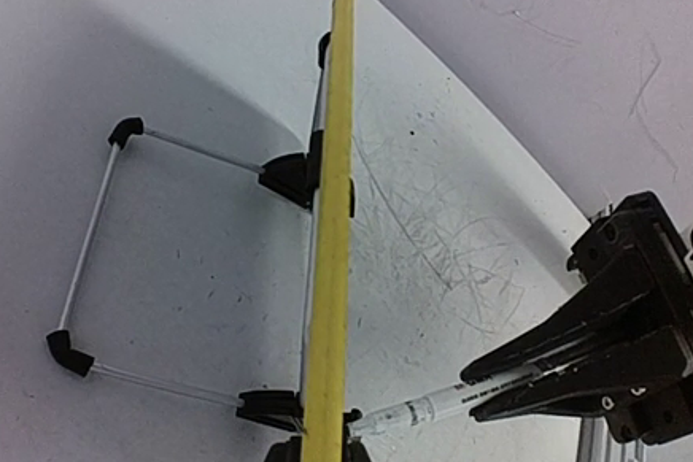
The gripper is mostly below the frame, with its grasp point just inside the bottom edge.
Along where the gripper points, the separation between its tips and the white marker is 62 millimetres.
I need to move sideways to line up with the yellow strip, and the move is 1 millimetre to the right.
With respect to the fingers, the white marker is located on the right.
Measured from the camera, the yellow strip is 89 millimetres away.
